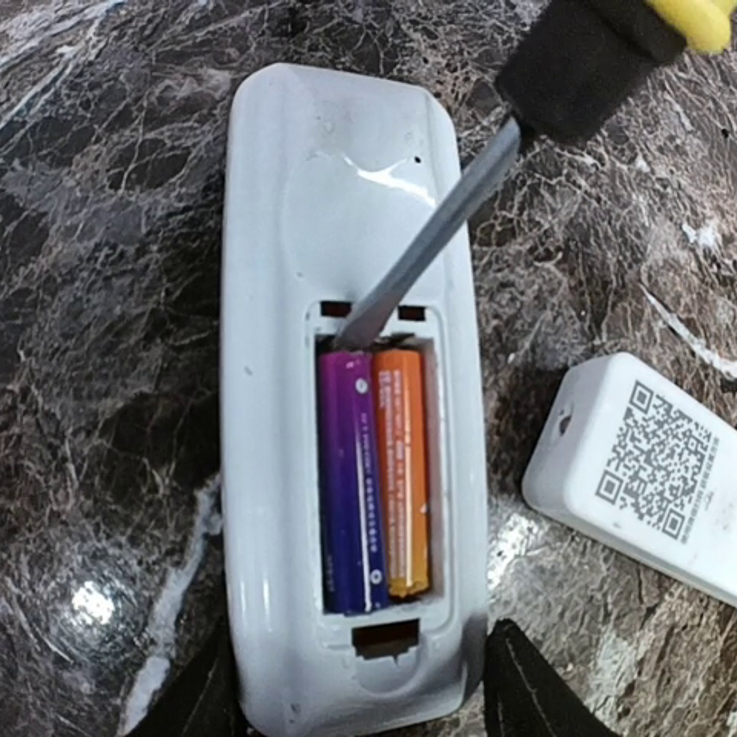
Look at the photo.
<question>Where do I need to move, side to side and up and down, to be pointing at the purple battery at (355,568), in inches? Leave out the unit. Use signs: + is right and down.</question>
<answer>[-0.1, -1.0]</answer>
